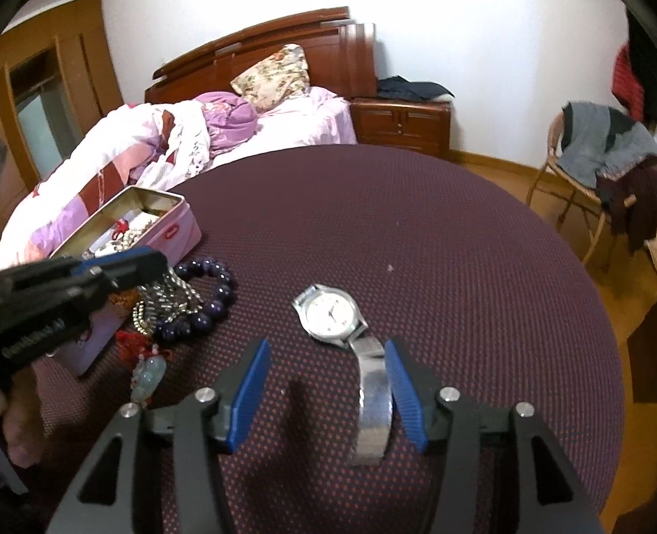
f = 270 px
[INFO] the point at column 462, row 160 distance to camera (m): 1.604
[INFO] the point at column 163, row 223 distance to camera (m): 0.211
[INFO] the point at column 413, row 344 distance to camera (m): 0.150
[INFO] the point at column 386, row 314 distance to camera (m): 0.169
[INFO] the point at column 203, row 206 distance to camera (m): 0.306
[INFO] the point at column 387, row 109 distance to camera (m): 1.218
